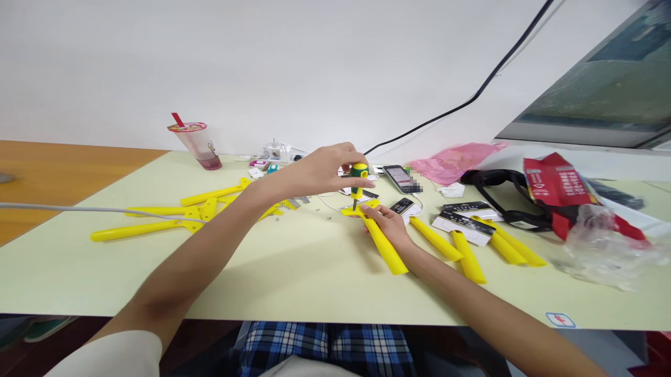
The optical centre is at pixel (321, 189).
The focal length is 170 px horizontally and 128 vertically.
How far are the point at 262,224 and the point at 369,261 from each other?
0.263 metres

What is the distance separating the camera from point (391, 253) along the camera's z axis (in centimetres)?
30.1

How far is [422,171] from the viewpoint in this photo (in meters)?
0.624

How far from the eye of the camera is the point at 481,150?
1.752ft

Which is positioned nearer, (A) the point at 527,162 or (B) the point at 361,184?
(B) the point at 361,184

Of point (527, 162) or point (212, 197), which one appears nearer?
point (212, 197)

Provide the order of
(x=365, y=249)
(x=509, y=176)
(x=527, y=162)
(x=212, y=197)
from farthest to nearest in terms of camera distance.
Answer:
(x=527, y=162) > (x=509, y=176) > (x=212, y=197) > (x=365, y=249)

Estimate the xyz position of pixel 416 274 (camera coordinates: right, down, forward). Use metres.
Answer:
(0.175, 0.210, 0.306)

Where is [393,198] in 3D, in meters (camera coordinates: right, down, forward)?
(0.219, 0.037, 0.509)

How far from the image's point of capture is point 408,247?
1.006ft

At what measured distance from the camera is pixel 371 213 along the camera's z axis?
35.1 centimetres

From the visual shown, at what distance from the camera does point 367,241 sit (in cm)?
38.2

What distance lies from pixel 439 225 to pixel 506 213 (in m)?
0.204

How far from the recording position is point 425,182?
0.588m

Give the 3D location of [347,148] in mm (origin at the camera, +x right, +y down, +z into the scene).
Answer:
(39, -82, 252)

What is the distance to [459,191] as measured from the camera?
1.745ft

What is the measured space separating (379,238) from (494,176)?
1.627 ft

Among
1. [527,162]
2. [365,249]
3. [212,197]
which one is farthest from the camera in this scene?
[527,162]

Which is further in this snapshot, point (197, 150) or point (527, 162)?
point (527, 162)

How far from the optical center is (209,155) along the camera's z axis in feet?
1.717

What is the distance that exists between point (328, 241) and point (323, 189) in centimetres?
21.8

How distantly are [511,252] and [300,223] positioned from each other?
48.9cm

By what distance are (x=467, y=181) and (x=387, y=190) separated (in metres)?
0.286
